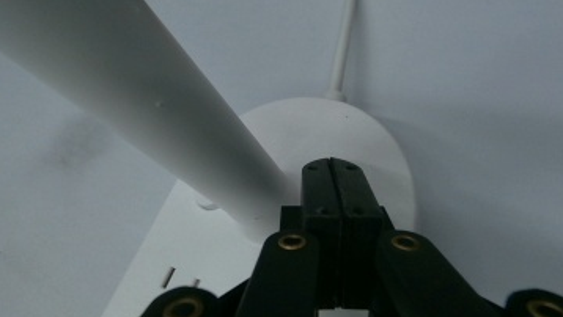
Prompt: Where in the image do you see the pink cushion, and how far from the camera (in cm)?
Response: not in the image

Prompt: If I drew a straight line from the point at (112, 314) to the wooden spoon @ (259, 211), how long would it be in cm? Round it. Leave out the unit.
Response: not in this picture

Prompt: At which pixel can you see a stem, and how far away, in cm?
Response: (132, 91), 6 cm

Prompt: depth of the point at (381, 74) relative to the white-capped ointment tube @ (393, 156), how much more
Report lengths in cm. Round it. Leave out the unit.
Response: can't see any white-capped ointment tube

Prompt: What depth would a depth sensor at the camera report for the point at (436, 33) in cm? Round it. Leave out the unit.
Response: 17

Prompt: camera to the point at (483, 52) distance pls
Report lengths in cm. Round it. Leave out the unit.
Response: 15

